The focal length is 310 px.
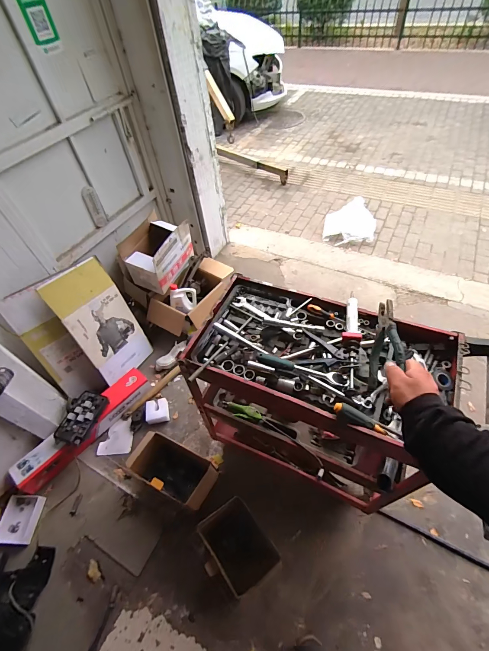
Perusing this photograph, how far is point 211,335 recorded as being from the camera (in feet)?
3.08

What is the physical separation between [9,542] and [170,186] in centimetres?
198.8

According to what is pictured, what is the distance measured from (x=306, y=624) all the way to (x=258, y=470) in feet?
1.73

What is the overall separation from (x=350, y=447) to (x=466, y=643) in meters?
0.87

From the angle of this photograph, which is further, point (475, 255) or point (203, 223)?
point (475, 255)

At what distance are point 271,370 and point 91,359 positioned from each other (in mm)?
1073

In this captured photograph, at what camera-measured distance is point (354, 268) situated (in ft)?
7.61

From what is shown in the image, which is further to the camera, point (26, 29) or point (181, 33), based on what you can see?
point (181, 33)

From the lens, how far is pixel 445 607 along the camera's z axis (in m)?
1.18

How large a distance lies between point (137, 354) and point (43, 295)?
58.6cm

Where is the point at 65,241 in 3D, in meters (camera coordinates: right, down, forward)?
(-0.913, -0.428, 1.580)

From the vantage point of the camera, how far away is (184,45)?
1.45 meters

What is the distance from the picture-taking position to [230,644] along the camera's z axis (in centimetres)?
107.0

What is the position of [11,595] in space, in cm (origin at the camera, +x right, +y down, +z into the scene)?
(-84.9, 98.8, 112.7)

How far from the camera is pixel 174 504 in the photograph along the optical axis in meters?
1.32

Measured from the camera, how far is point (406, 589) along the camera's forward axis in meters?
1.15

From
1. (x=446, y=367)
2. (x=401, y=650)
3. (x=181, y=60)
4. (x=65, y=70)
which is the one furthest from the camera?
(x=181, y=60)

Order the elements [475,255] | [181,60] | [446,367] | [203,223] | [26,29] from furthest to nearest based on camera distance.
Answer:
1. [475,255]
2. [203,223]
3. [181,60]
4. [26,29]
5. [446,367]

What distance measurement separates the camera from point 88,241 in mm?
1687

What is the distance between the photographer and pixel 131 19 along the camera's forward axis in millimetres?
1413

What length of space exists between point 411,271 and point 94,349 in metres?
2.15

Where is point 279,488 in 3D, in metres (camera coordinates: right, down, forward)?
(0.152, 0.713, 1.353)

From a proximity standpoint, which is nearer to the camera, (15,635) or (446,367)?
(446,367)
